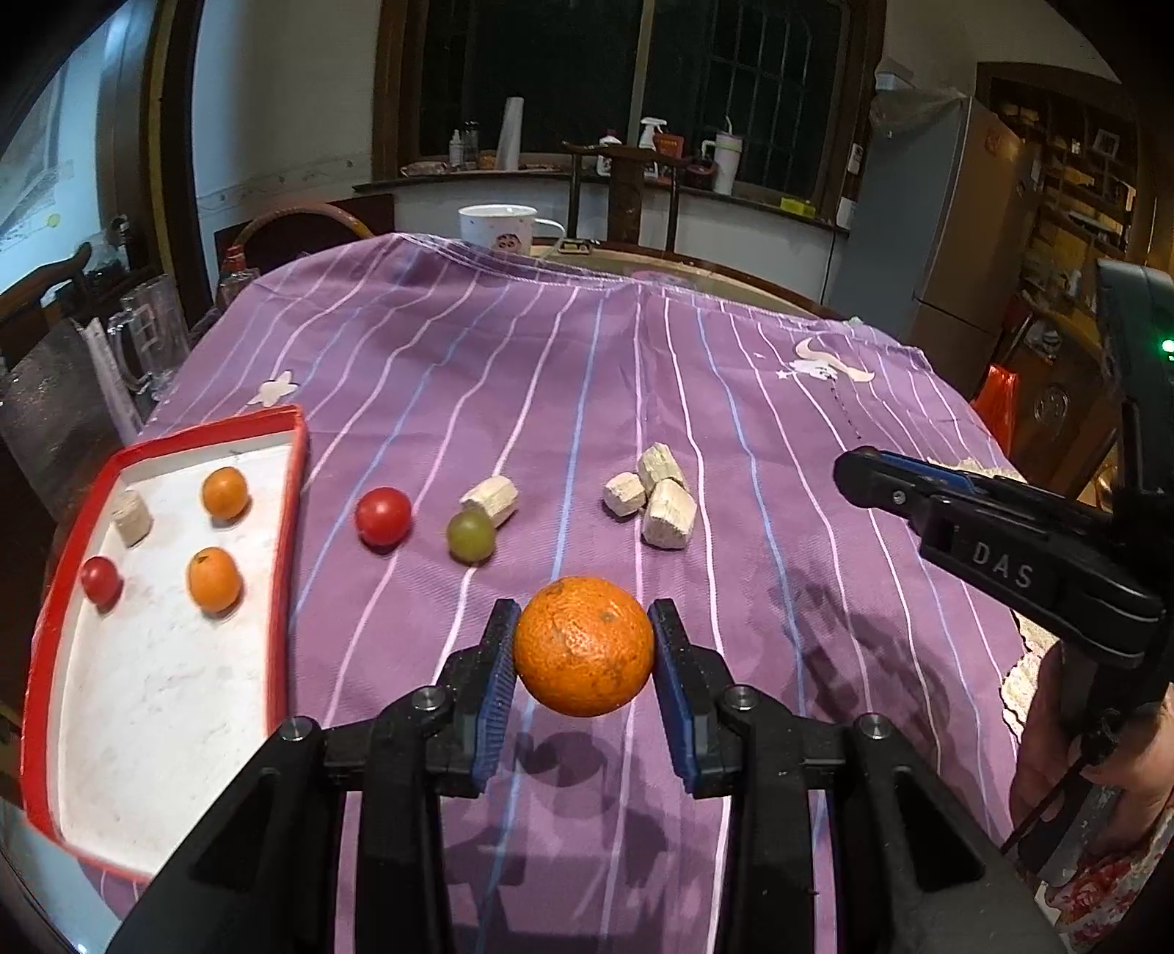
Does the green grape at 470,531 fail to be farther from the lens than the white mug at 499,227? Yes.
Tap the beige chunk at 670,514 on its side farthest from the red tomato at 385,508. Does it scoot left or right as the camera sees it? Left.
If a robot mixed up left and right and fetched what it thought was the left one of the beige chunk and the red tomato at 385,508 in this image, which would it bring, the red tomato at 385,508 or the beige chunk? The beige chunk.
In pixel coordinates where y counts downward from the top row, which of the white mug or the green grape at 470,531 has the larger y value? The green grape.
